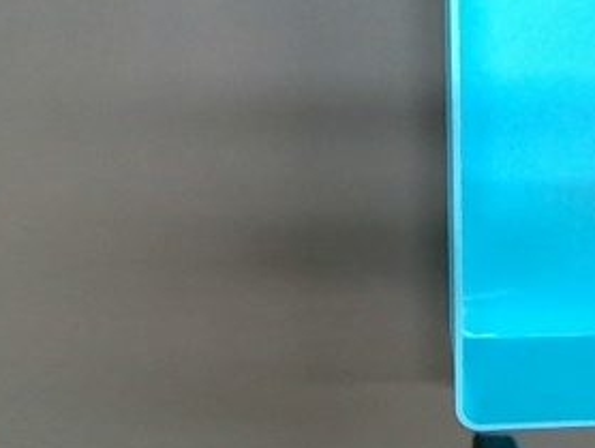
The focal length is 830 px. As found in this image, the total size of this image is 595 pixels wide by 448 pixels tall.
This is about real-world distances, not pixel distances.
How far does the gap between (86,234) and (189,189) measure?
8.1cm

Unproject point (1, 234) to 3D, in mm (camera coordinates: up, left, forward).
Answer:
(-7, 210, 587)

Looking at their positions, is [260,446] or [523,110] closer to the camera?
[523,110]

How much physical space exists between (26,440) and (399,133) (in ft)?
1.190

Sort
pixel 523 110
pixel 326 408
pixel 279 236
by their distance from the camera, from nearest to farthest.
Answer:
1. pixel 523 110
2. pixel 279 236
3. pixel 326 408

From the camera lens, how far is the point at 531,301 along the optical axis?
585 mm

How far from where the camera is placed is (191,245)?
582mm

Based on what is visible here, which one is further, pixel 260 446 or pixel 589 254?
pixel 260 446

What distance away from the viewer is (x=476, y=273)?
58.0 cm

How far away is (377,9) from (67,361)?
13.24 inches

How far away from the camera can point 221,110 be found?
1.808 feet

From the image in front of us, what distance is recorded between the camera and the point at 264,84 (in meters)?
0.544

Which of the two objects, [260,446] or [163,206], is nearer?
[163,206]

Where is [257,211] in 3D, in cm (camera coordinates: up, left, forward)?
(1.0, 2.7, 57.2)

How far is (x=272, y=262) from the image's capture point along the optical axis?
58.3 centimetres

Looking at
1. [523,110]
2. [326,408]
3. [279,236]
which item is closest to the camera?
[523,110]

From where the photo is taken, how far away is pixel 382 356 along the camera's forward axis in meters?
0.601

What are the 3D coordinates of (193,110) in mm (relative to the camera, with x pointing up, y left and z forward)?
(77, 70, 552)

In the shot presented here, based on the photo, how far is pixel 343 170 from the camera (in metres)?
0.560

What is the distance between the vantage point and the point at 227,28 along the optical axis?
53.4cm

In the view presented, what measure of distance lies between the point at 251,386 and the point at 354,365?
0.251ft

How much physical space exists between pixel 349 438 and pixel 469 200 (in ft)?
0.651

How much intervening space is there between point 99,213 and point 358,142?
0.187 meters
